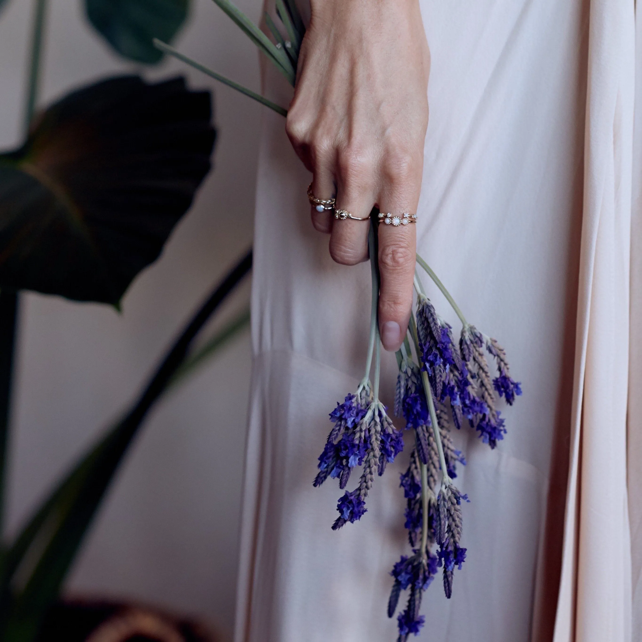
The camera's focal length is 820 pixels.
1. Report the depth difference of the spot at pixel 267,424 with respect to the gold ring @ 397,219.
~11.3 centimeters
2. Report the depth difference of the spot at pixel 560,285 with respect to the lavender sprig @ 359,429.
~6.2 centimeters
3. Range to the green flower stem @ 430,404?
~41.8 centimeters
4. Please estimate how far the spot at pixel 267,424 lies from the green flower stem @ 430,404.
~13.9 centimeters
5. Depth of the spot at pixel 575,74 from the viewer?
~44.8 centimeters
